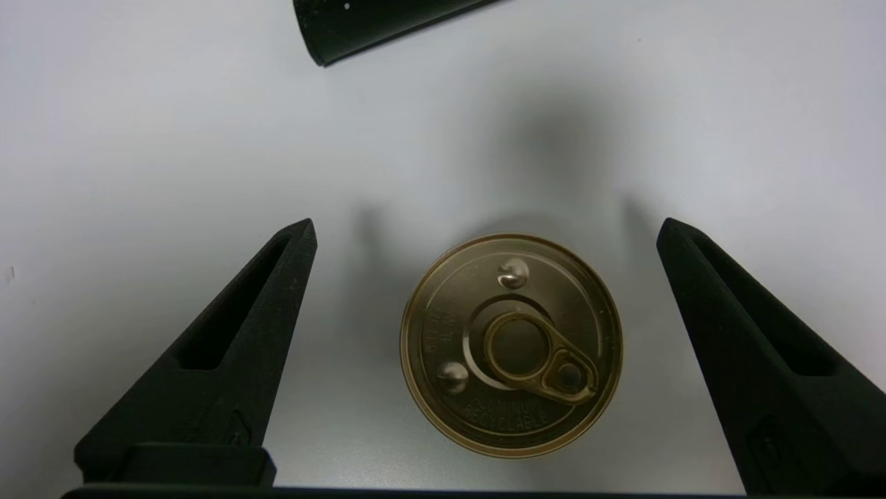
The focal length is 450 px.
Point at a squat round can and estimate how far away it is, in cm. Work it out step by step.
Pixel: (512, 328)
Opposite edges: (511, 234), (511, 457)
Apparent size = 457 - 234 = 223 px
True size ≈ 6.7 cm
Depth = focal length × true size / apparent size = 450 × 6.7 / 223 = 13.5 cm
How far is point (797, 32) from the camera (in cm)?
19.1
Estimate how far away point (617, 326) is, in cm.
13.8
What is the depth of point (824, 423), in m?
0.064
